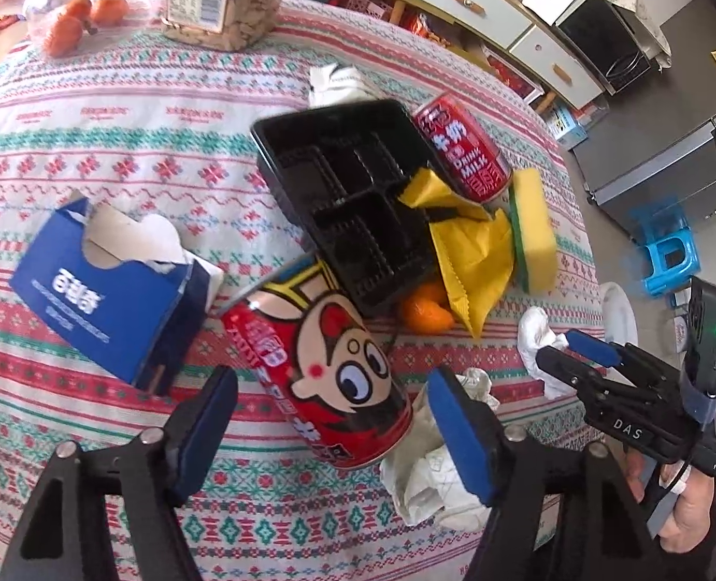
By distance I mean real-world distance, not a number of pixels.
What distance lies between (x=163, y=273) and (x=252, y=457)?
94 millimetres

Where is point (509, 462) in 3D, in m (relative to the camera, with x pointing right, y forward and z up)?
(0.040, 0.067, -0.044)

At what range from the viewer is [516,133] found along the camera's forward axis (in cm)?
32.7

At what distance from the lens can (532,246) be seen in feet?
0.630

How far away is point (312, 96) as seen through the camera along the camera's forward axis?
0.194 metres

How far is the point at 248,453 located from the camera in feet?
0.428

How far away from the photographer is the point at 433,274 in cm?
17.0

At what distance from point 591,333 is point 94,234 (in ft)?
1.493

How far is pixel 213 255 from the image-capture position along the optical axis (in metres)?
0.150

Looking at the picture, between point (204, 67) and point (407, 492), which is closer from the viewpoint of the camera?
point (407, 492)

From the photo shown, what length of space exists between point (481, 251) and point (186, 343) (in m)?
0.166

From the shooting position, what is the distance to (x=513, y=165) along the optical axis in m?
0.301

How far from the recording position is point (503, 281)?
0.196 metres

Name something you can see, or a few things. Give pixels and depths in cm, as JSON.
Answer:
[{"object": "yellow wrapper", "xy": [470, 243], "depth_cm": 17.4}, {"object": "blue tissue box", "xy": [107, 295], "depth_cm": 10.3}, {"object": "red cartoon can", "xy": [330, 372], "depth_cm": 10.9}, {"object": "crumpled paper", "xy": [428, 476], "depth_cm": 12.4}, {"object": "black tray", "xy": [345, 196], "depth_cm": 16.3}]

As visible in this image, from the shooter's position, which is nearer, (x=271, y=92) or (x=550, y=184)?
(x=271, y=92)

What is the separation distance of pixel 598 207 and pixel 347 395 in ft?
5.492

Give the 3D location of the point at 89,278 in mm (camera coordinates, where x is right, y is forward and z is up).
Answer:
(-115, 101, 5)

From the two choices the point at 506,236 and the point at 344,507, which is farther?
the point at 506,236
